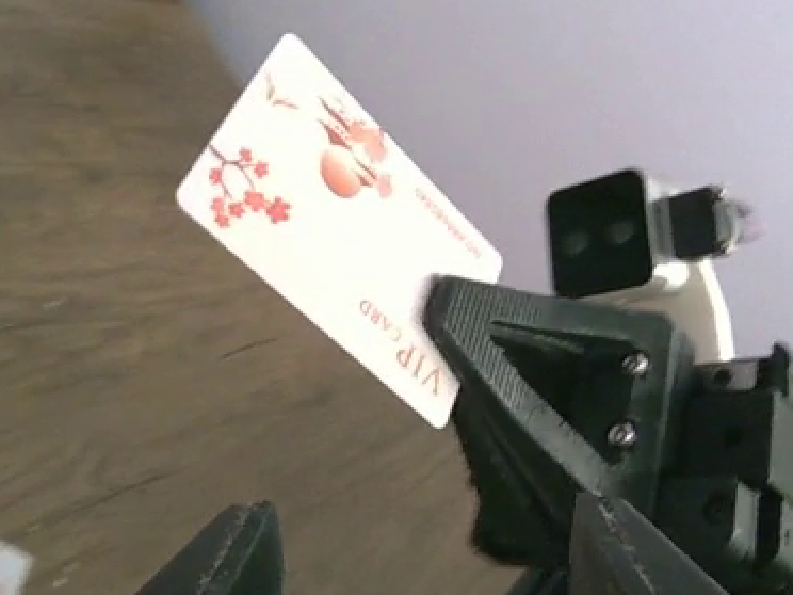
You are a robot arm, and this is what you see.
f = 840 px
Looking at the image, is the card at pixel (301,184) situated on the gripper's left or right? left
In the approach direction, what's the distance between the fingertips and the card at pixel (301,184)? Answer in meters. 0.097
